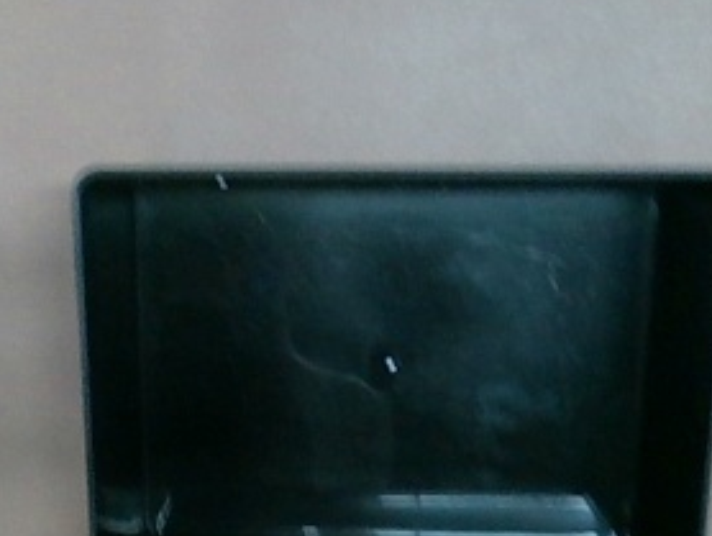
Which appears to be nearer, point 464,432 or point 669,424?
point 669,424

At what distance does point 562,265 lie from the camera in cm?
59.7

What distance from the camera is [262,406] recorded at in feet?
1.992

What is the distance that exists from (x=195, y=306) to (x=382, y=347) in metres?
0.116

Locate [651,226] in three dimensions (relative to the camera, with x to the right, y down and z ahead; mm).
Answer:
(170, -22, 592)

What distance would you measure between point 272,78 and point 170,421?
0.216 meters

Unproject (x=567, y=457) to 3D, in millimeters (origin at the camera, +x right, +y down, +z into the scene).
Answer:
(130, 117, 612)

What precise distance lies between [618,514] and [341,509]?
0.172 m

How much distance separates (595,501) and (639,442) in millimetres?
46

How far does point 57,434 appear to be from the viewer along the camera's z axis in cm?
61.2

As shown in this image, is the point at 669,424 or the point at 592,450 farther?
the point at 592,450

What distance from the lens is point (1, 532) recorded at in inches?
24.36

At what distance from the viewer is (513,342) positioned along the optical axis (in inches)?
23.73

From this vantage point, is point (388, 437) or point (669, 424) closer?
point (669, 424)

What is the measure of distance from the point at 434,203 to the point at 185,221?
0.482 feet

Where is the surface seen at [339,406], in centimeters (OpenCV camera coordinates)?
(-1.1, 8.6, 60.8)

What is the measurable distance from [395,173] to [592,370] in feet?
0.552

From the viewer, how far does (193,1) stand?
58.1cm

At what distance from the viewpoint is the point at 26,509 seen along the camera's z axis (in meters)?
0.617

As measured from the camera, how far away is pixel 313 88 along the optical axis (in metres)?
0.586

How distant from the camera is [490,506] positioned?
61.5 centimetres
